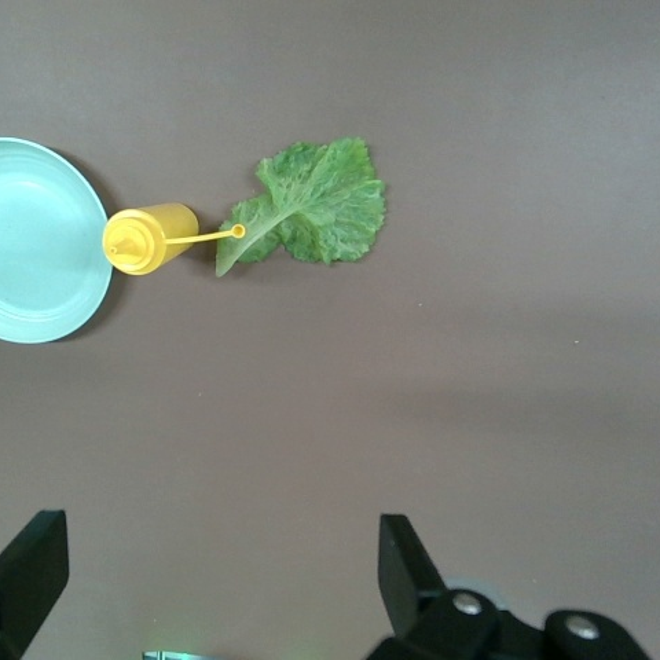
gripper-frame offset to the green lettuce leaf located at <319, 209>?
6.5 centimetres to the right, 13.3 centimetres up, 33.7 centimetres forward.
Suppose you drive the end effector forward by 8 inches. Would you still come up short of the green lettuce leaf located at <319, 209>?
Yes.
